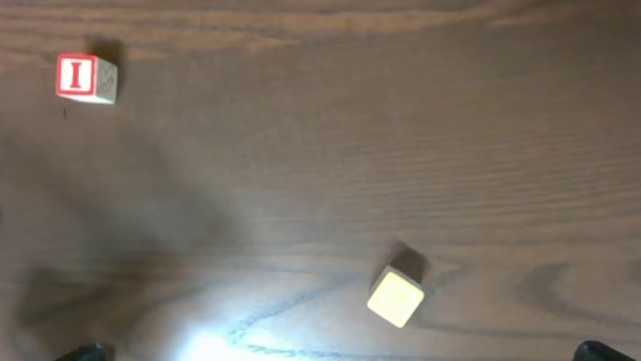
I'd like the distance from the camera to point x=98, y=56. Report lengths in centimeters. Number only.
38.4
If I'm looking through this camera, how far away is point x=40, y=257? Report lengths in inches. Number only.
15.2
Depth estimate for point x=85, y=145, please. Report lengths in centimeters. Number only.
38.5
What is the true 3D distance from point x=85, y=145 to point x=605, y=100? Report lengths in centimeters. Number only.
40.1
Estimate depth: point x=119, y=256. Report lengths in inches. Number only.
15.0
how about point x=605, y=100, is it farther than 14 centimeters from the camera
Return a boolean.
True
